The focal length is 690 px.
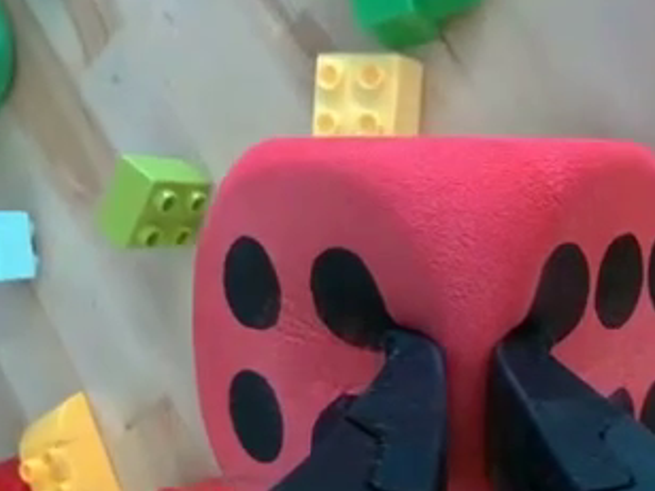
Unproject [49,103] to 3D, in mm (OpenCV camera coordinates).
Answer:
(-129, -67, 346)

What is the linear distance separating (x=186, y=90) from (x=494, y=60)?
5.32 inches

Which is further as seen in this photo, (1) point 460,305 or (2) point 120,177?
(2) point 120,177

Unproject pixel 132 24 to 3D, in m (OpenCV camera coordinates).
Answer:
(-0.083, -0.096, 0.314)

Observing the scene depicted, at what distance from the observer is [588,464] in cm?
6.2

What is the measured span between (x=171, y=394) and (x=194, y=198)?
0.290 ft

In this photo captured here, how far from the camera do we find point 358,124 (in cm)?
22.9

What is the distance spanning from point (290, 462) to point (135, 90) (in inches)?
9.06

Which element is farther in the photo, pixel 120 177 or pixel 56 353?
pixel 56 353

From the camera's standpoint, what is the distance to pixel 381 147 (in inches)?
4.35

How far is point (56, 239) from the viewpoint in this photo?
1.140ft

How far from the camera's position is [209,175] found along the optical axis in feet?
0.964

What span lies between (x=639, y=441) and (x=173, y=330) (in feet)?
0.860

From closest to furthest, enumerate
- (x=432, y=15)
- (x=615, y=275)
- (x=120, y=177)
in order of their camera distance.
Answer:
(x=615, y=275)
(x=432, y=15)
(x=120, y=177)

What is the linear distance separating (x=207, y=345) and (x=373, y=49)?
0.145 meters

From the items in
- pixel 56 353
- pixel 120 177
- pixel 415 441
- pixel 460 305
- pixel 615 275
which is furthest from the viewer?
pixel 56 353

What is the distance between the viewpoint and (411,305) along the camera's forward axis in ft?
0.329

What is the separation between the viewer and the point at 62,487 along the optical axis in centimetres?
32.1

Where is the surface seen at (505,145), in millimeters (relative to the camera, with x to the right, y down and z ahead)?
(28, -16, 107)

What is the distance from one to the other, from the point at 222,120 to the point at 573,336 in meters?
0.208

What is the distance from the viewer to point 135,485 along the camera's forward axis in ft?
1.070

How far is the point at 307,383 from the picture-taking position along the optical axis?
12.0 centimetres

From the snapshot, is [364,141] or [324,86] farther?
[324,86]
